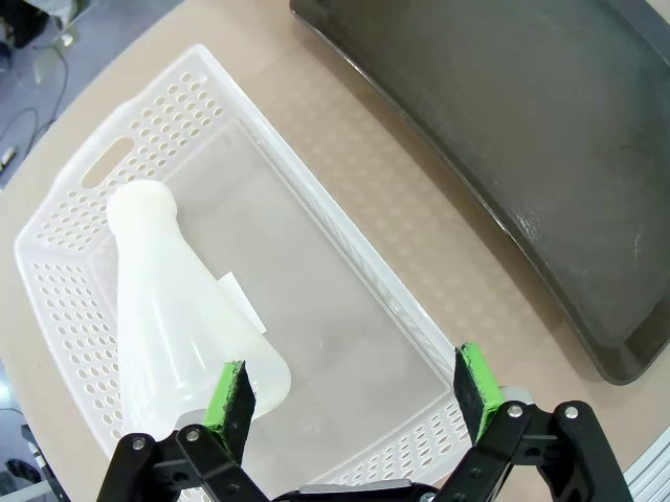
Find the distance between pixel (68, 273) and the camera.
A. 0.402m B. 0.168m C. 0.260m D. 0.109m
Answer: C
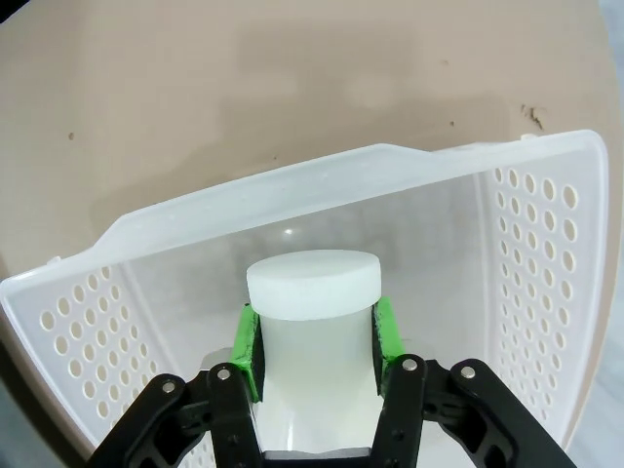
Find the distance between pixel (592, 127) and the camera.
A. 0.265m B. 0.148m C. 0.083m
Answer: B
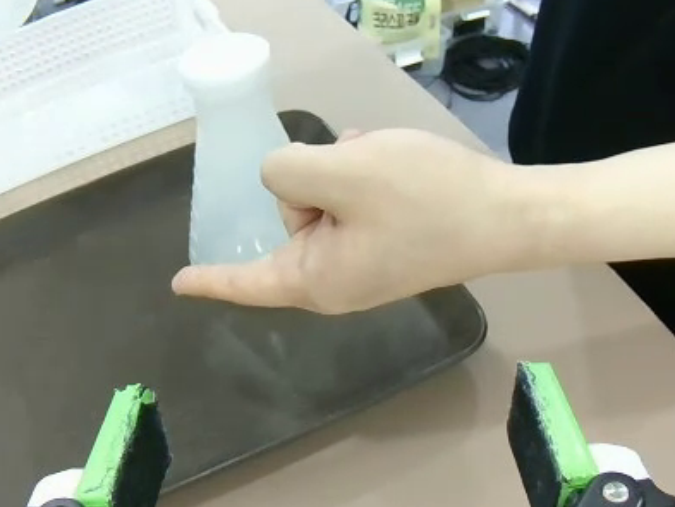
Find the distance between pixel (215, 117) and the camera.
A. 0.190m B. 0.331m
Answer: B
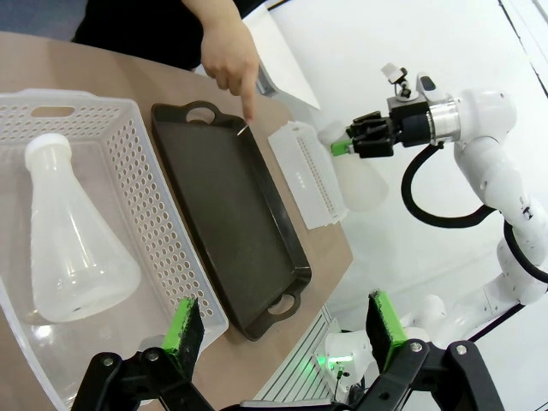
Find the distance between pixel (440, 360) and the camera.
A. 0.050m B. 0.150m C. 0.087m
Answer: C
